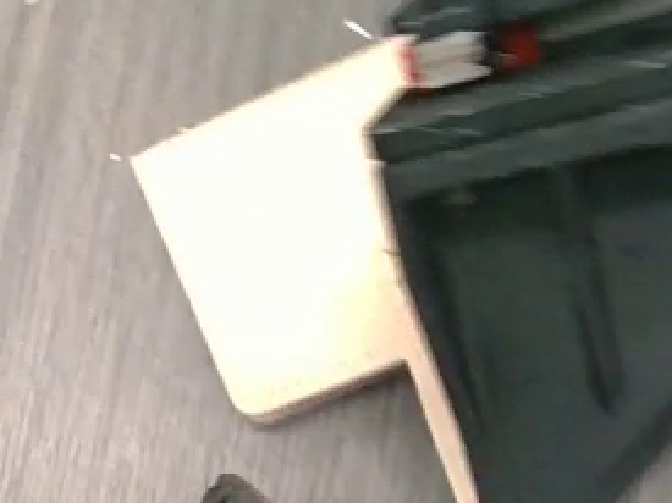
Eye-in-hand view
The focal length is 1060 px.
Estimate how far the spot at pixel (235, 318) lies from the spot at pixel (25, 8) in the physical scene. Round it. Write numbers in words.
Four inches.
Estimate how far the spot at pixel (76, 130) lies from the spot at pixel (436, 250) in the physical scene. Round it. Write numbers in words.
Six inches.
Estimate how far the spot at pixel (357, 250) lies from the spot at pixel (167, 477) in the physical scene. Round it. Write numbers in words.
Three inches.
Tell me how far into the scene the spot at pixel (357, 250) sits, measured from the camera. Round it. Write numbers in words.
Eleven inches.
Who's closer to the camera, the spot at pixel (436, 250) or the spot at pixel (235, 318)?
The spot at pixel (436, 250).
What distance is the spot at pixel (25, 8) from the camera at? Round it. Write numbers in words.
Eleven inches.
